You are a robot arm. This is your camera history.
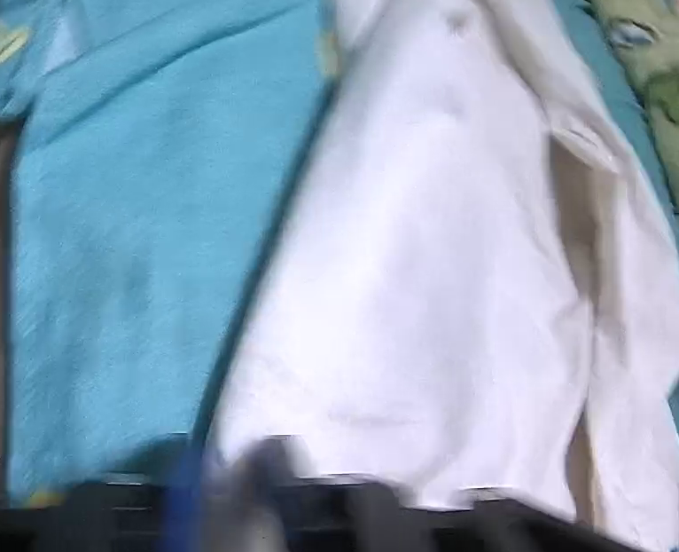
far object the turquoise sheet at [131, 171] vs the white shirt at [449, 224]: white shirt
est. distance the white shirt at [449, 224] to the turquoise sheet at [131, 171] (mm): 118
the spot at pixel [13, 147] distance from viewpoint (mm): 195
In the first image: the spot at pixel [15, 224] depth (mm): 184
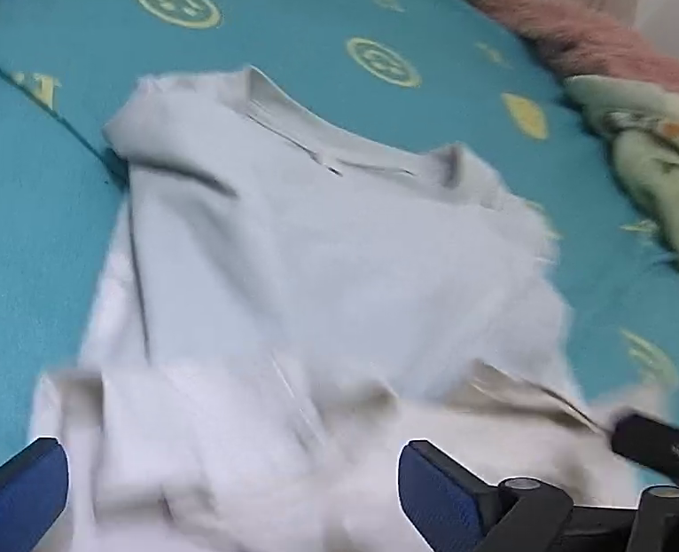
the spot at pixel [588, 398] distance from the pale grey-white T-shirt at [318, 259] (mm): 222
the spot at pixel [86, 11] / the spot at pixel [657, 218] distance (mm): 595
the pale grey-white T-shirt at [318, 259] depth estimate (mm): 295
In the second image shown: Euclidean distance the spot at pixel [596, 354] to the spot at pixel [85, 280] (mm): 349
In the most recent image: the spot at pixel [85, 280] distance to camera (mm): 279
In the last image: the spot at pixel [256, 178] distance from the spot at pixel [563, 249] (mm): 318
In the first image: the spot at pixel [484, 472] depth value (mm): 208
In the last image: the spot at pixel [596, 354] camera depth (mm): 451
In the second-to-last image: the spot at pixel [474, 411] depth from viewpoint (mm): 214
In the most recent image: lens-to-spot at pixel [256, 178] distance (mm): 301
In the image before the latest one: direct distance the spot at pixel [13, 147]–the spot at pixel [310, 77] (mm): 111
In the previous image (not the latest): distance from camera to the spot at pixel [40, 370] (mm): 174
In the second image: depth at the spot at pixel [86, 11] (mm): 444
